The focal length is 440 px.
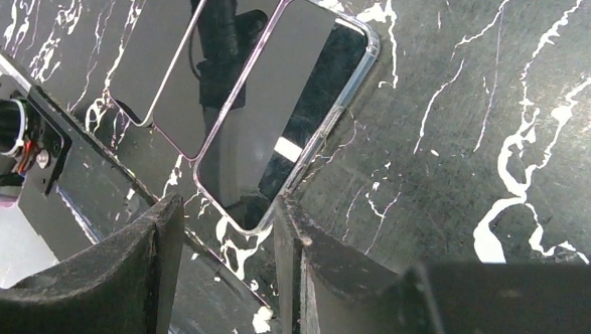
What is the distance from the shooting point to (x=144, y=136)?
36.4cm

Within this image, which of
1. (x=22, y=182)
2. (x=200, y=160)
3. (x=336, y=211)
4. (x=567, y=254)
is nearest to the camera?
(x=567, y=254)

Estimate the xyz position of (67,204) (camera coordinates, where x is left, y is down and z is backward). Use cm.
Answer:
(23.0, 3.8, -41.9)

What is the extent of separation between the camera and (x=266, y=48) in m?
0.290

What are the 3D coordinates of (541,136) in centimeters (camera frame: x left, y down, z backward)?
(-11.2, -1.4, -21.2)

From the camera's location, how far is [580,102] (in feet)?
0.672

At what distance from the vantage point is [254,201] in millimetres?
286

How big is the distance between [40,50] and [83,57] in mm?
99

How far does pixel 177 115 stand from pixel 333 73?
5.37 inches

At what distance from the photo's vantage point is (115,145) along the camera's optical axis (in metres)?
0.386

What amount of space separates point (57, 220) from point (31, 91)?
0.557ft

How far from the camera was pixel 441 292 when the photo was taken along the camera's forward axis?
0.034 m

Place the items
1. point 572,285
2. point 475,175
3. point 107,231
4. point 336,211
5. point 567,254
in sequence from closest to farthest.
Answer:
point 572,285, point 567,254, point 475,175, point 336,211, point 107,231

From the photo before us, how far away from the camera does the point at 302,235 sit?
0.102 metres

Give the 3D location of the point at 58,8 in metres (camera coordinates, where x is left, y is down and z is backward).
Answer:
(0.271, -0.181, -0.465)

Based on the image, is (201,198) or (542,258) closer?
(542,258)

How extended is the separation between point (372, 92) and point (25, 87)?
0.442m

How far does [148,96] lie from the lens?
0.357m

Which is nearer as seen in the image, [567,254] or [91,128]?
[567,254]

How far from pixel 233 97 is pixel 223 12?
0.218 feet

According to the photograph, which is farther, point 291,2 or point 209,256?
point 209,256

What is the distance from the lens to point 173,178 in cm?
34.0

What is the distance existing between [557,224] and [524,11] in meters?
0.102
